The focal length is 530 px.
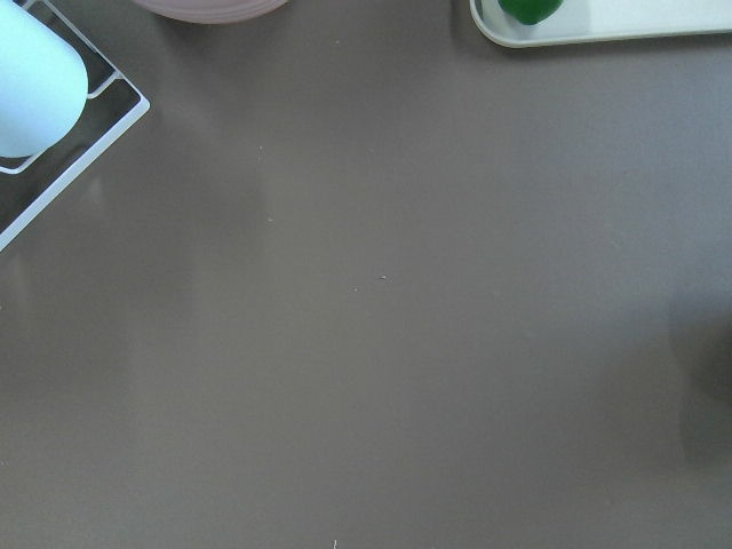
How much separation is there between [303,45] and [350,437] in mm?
285

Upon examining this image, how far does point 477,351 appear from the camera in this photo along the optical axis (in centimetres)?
38.7

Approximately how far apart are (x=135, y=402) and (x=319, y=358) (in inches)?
5.18

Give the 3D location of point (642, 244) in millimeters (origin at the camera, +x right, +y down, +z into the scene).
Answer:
(207, -24, 397)

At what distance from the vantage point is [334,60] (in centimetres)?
38.6

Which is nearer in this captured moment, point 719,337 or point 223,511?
point 223,511

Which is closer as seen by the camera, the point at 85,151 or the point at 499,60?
the point at 85,151

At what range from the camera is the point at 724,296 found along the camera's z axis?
15.73 inches

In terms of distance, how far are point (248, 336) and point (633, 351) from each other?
0.926 ft

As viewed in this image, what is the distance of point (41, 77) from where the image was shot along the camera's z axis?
0.268 m

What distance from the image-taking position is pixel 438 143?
1.278 ft

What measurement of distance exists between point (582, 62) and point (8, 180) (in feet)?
1.383

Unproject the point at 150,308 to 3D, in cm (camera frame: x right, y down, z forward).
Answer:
(-15.2, 2.2, 37.4)

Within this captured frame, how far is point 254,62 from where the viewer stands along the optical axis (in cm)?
38.3

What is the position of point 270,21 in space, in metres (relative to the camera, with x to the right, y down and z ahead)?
(-0.069, -0.185, 0.385)

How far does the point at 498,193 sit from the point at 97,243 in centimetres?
28.9

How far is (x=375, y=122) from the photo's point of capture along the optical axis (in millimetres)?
387

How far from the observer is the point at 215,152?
38.0 centimetres

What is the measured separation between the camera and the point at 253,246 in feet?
1.245

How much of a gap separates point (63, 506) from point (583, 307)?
39.6 centimetres
